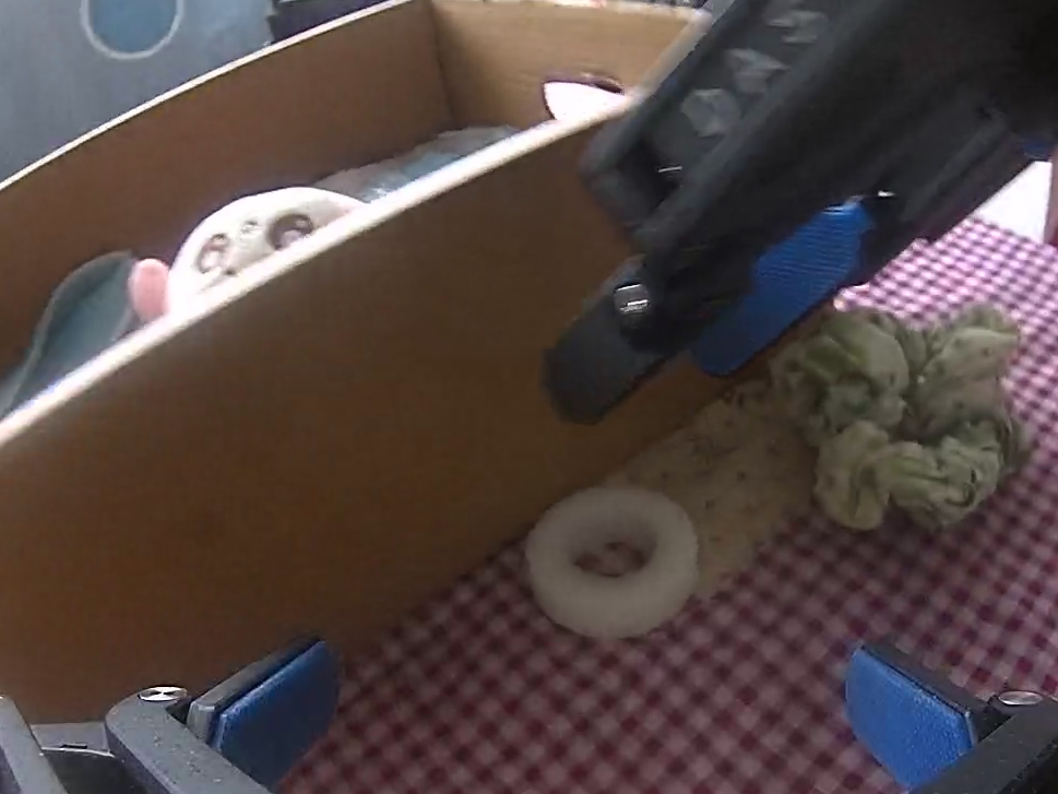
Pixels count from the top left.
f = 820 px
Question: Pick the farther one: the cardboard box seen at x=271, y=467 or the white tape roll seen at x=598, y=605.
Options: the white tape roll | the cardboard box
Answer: the white tape roll

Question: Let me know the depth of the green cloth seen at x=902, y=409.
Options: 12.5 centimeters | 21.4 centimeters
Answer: 21.4 centimeters

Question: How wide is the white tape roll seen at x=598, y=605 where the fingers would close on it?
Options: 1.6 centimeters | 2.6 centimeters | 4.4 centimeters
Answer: 4.4 centimeters

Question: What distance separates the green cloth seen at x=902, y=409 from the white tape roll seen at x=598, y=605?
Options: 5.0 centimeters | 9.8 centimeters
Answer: 9.8 centimeters

